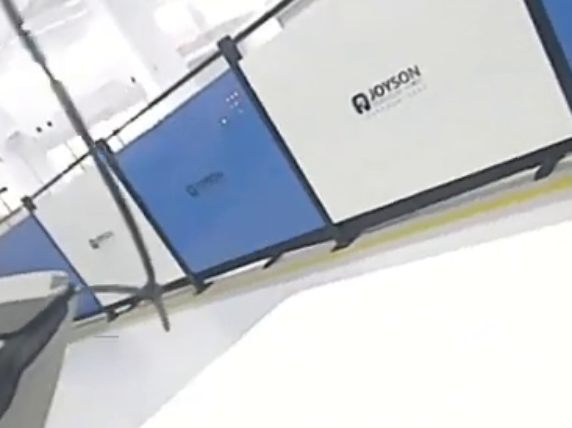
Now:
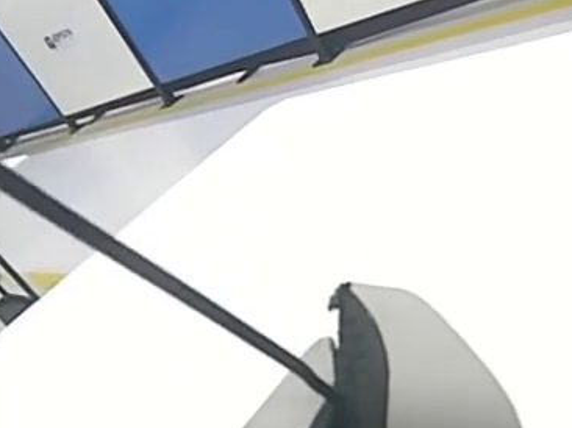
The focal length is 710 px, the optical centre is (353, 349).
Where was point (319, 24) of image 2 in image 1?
[335, 215]
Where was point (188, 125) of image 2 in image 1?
[219, 309]
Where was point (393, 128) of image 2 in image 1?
[392, 315]
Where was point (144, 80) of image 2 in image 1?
[178, 271]
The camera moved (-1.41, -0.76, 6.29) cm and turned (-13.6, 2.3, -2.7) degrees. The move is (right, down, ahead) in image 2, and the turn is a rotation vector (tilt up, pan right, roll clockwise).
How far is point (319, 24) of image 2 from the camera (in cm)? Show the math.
Same point in image 1: (335, 215)
Lens distortion: small
Without the rotation = (335, 215) rotated by (13.6, -2.3, 2.7) degrees = (315, 27)
Disparity in x = 315 - 319 = -4 px, too small to triangulate
Depth by eye: about 272.4 cm
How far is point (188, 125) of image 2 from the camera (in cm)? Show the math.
Same point in image 1: (219, 309)
Lens distortion: small
Without the rotation = (219, 309) rotated by (13.6, -2.3, 2.7) degrees = (189, 126)
Disparity in x = 189 - 188 = 1 px, too small to triangulate
Depth by eye: about 280.4 cm
